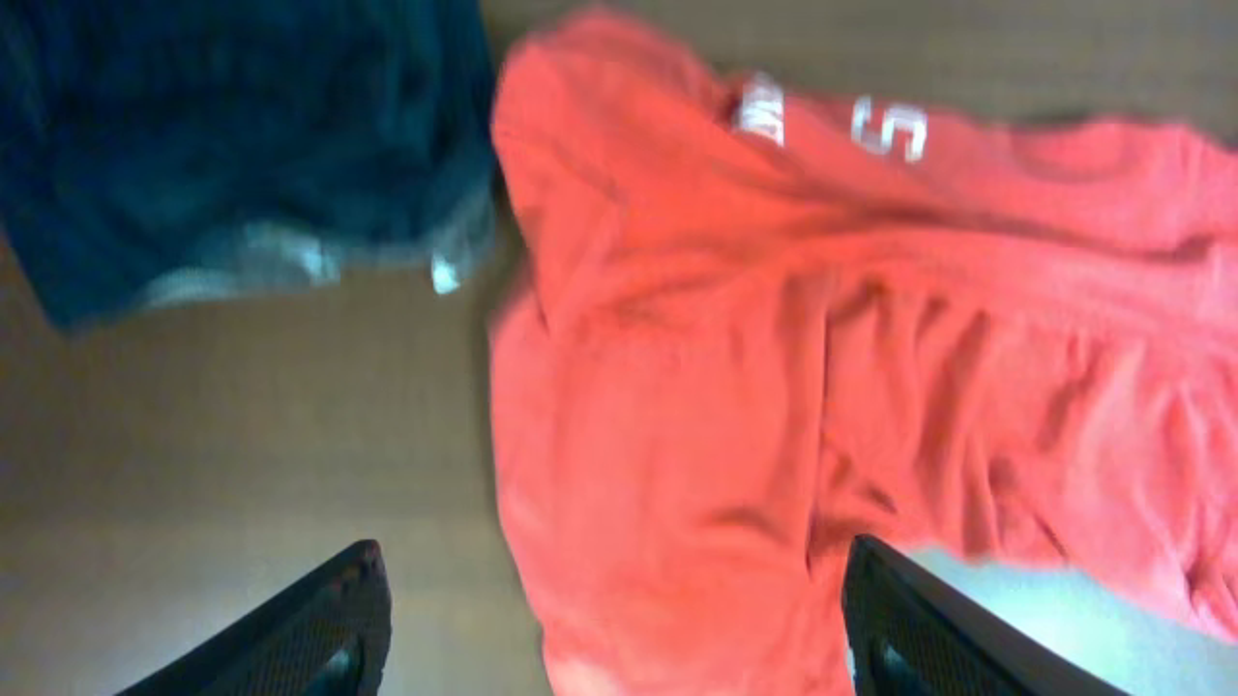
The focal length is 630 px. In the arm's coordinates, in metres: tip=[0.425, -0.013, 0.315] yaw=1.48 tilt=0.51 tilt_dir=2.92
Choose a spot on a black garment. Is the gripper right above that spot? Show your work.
Black garment: at (213, 116)
Spot straight below the gripper: (584, 424)
Error right in the picture ≈ -0.204 m
Error up in the picture ≈ 0.171 m
Picture right, in the arm's axes = (cos(yaw), sin(yaw)) = (cos(1.48), sin(1.48)) = (0.091, 0.996)
Picture up, in the arm's axes = (-sin(yaw), cos(yaw)) = (-0.996, 0.091)
Move = error right · picture right + error up · picture up = -0.204 · (0.091, 0.996) + 0.171 · (-0.996, 0.091) = (-0.189, -0.188) m
Target = tip + move = (0.425, -0.013) + (-0.189, -0.188) = (0.236, -0.201) m
Distance to move = √((-0.189)² + (-0.188)²) = 0.267 m
Lined up (within 0.02 m)? 0.267 ≥ 0.02, so no
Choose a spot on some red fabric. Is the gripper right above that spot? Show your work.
Red fabric: at (840, 341)
Spot straight below the gripper: (584, 424)
Error right in the picture ≈ 0.174 m
Error up in the picture ≈ 0.057 m
Picture right, in the arm's axes = (cos(yaw), sin(yaw)) = (cos(1.48), sin(1.48)) = (0.091, 0.996)
Picture up, in the arm's axes = (-sin(yaw), cos(yaw)) = (-0.996, 0.091)
Move = error right · picture right + error up · picture up = 0.174 · (0.091, 0.996) + 0.057 · (-0.996, 0.091) = (-0.041, 0.178) m
Target = tip + move = (0.425, -0.013) + (-0.041, 0.178) = (0.384, 0.165) m
Distance to move = √((-0.041)² + 0.178²) = 0.183 m
Lined up (within 0.02 m)? 0.183 ≥ 0.02, so no
